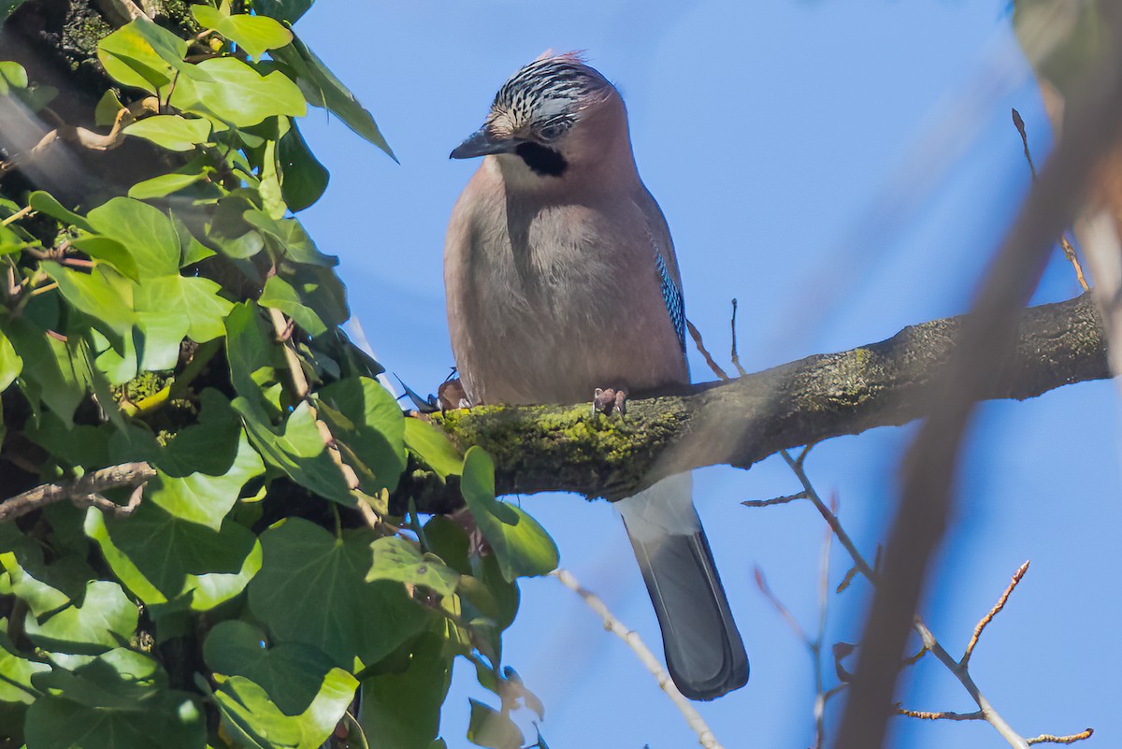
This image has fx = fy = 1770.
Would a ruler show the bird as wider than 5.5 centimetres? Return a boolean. True
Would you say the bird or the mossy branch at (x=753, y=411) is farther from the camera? The bird
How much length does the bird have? 33.9 centimetres
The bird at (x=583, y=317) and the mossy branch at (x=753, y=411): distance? 19.8 centimetres
